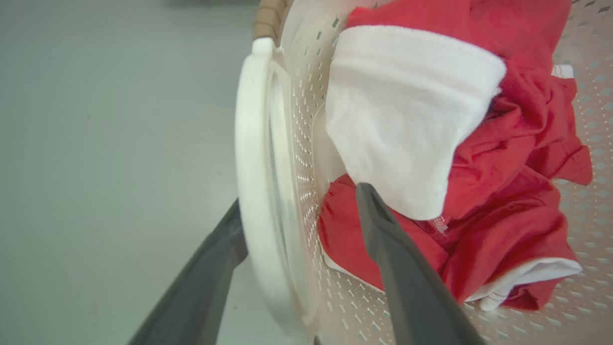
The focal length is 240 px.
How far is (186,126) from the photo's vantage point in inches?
10.66

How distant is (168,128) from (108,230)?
0.13m

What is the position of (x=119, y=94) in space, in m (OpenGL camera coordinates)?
(-0.211, 0.088, -0.271)

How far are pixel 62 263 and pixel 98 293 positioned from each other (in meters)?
0.05

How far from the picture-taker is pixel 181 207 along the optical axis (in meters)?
0.26

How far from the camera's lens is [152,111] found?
271mm

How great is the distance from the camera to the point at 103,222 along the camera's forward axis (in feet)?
0.83

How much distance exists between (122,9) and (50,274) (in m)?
0.31

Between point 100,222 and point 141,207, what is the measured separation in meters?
0.05

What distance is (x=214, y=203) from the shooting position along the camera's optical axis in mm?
263

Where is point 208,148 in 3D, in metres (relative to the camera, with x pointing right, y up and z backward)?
(-0.108, 0.026, -0.269)

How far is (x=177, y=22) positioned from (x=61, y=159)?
0.662 ft

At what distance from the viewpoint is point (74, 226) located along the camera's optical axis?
252mm

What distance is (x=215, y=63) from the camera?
27.8 cm

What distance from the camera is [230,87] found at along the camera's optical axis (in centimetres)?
27.5

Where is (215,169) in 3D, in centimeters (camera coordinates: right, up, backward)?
(-10.0, 0.3, -26.7)

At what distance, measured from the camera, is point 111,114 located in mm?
268

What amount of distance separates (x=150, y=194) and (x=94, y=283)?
113 mm
